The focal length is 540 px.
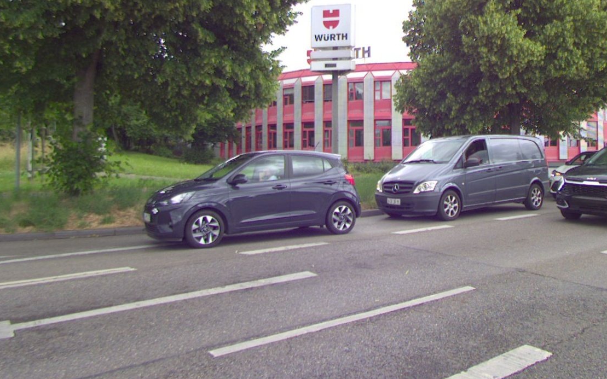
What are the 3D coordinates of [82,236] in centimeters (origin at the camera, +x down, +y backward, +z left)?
(80, -1053, 400)

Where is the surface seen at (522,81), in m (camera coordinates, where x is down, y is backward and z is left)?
(-3.34, -16.68, -7.06)

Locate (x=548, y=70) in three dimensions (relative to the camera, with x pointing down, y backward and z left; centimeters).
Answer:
(-363, -1639, -778)

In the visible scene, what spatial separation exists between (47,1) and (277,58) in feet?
15.5

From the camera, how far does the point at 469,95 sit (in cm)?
1794

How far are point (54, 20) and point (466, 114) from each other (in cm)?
1237

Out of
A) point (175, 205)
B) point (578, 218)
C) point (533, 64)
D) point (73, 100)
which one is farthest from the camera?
point (533, 64)

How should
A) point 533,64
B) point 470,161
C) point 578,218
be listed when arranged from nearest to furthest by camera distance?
point 578,218
point 470,161
point 533,64

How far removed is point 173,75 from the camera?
11.8 m

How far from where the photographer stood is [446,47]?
18.8 meters

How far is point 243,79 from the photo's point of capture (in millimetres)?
12311

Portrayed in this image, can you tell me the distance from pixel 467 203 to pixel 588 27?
875cm

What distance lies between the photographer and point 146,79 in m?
13.0

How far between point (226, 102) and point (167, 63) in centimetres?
150

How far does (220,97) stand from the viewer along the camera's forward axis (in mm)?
12065

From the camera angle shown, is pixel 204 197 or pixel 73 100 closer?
pixel 204 197

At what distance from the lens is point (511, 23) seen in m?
15.1

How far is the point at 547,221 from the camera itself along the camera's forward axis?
10390mm

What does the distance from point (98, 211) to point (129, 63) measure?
9.77 feet

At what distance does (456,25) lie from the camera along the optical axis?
720 inches

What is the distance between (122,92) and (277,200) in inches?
291

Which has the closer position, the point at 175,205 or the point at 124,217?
the point at 175,205

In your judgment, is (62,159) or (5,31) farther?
(62,159)
